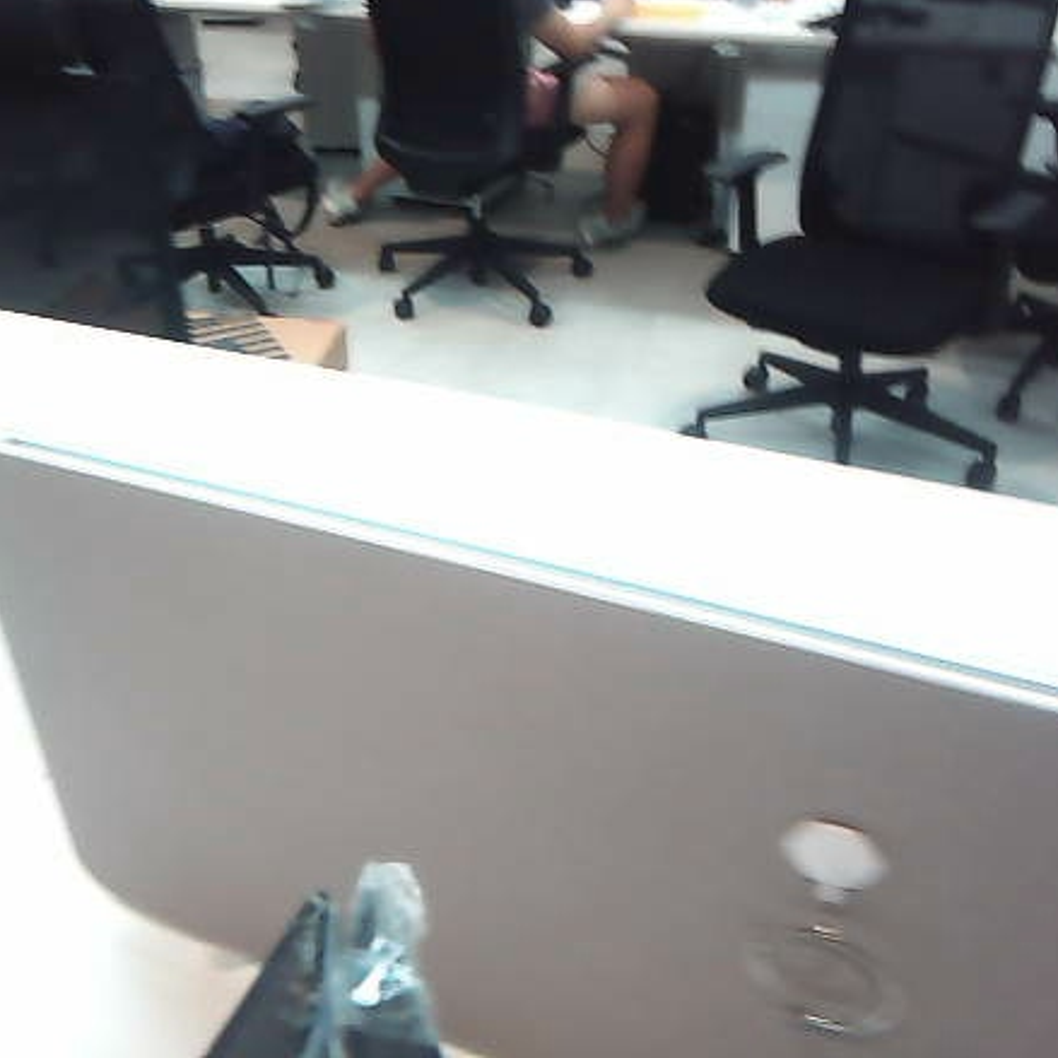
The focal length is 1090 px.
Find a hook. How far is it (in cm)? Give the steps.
Location: (837, 859)
Opposite edges: (803, 820), (862, 890)
Apparent size = √((862 − 803)² + (890 − 820)²) = 92 px
Physical size ≈ 3.6 cm
Distance = focal length × physical size / apparent size = 1090 × 3.6 / 92 = 42.7 cm
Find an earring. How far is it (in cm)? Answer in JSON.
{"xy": [825, 972], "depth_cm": 44.8}
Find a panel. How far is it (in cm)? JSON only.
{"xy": [463, 772], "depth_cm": 47.2}
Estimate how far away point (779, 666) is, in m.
0.375
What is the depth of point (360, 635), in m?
0.455
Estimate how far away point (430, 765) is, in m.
0.478
